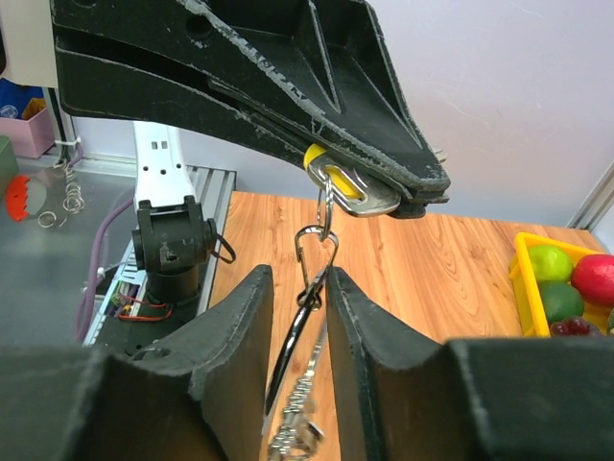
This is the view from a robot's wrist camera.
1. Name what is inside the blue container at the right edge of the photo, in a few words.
The container is yellow; it holds fruit.
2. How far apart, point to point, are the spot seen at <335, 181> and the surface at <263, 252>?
Looks like 20.6 inches.
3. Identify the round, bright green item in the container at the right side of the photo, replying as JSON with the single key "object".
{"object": "green apple"}
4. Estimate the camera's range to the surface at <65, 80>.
The surface at <65, 80> sits about 5.1 inches away.
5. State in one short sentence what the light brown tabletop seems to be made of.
The tabletop seems to be made of wood.
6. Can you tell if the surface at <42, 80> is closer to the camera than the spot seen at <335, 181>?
No
